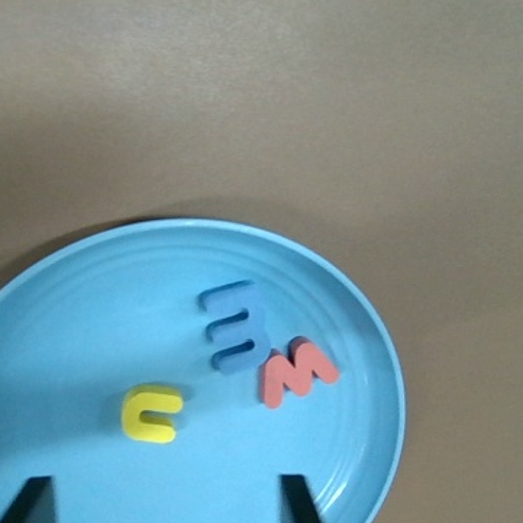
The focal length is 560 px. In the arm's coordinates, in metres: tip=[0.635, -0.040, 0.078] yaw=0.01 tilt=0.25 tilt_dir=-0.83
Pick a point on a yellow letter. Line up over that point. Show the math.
Yellow letter: pixel (147, 407)
Going straight down, the gripper lands at: (147, 386)
Offset right in the picture ≈ 0.000 m
Offset up in the picture ≈ -0.009 m
Picture right, in the arm's axes = (cos(yaw), sin(yaw)) = (cos(0.01), sin(0.01)) = (1.000, 0.010)
Picture up, in the arm's axes = (-sin(yaw), cos(yaw)) = (-0.010, 1.000)
Move = offset right · picture right + offset up · picture up = 0.000 · (1.000, 0.010) + (-0.009) · (-0.010, 1.000) = (0.000, -0.009) m
New position = tip + move = (0.635, -0.040) + (0.000, -0.009) = (0.635, -0.049) m
Distance to move = √(0.000² + (-0.009)²) = 0.009 m
Already lined up (within 0.02 m)? 0.009 < 0.02, so yes
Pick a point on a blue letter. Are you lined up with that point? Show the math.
Blue letter: pixel (238, 326)
Going straight down, the gripper lands at: (147, 386)
Offset right in the picture ≈ 0.039 m
Offset up in the picture ≈ 0.022 m
Picture right, in the arm's axes = (cos(yaw), sin(yaw)) = (cos(0.01), sin(0.01)) = (1.000, 0.010)
Picture up, in the arm's axes = (-sin(yaw), cos(yaw)) = (-0.010, 1.000)
Move = offset right · picture right + offset up · picture up = 0.039 · (1.000, 0.010) + 0.022 · (-0.010, 1.000) = (0.039, 0.022) m
New position = tip + move = (0.635, -0.040) + (0.039, 0.022) = (0.674, -0.018) m
Distance to move = √(0.039² + 0.022²) = 0.045 m
Lined up (within 0.02 m)? 0.045 ≥ 0.02, so no
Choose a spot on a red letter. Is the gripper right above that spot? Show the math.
Red letter: pixel (296, 373)
Going straight down, the gripper lands at: (147, 386)
Offset right in the picture ≈ 0.064 m
Offset up in the picture ≈ 0.000 m
Picture right, in the arm's axes = (cos(yaw), sin(yaw)) = (cos(0.01), sin(0.01)) = (1.000, 0.010)
Picture up, in the arm's axes = (-sin(yaw), cos(yaw)) = (-0.010, 1.000)
Move = offset right · picture right + offset up · picture up = 0.064 · (1.000, 0.010) + 0.000 · (-0.010, 1.000) = (0.064, 0.001) m
New position = tip + move = (0.635, -0.040) + (0.064, 0.001) = (0.699, -0.039) m
Distance to move = √(0.064² + 0.001²) = 0.064 m
Lined up (within 0.02 m)? 0.064 ≥ 0.02, so no
